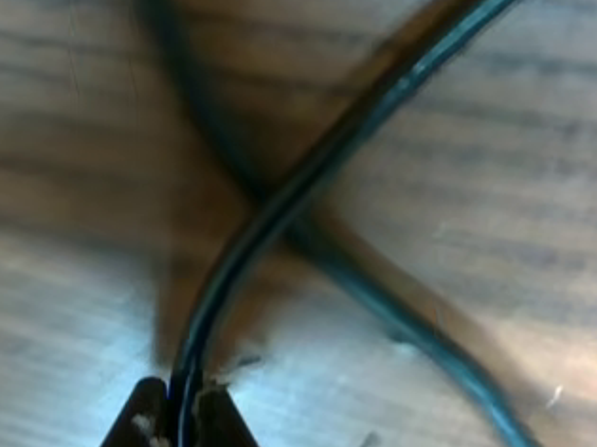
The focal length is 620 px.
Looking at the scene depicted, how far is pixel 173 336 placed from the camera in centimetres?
9.9

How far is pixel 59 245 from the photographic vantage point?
91 mm

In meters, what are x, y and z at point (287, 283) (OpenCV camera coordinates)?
(-0.002, 0.009, 0.096)

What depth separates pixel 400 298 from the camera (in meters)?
0.099

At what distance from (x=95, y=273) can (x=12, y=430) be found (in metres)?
0.038

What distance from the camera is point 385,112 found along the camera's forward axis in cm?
8.6

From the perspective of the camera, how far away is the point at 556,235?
96 mm

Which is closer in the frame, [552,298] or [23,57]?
[23,57]

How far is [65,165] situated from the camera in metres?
0.085

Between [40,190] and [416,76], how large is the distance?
55mm

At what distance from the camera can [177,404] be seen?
9.8cm

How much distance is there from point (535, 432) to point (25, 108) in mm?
97

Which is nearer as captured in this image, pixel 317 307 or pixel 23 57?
pixel 23 57

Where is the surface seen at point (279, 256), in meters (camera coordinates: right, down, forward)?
(-0.003, 0.005, 0.094)

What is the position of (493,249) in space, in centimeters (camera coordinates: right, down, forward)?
(2.8, 0.4, 9.6)

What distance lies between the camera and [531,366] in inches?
4.17

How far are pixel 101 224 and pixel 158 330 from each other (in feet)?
0.067

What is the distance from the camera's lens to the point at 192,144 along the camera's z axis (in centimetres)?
8.6

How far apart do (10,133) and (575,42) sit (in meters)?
0.077
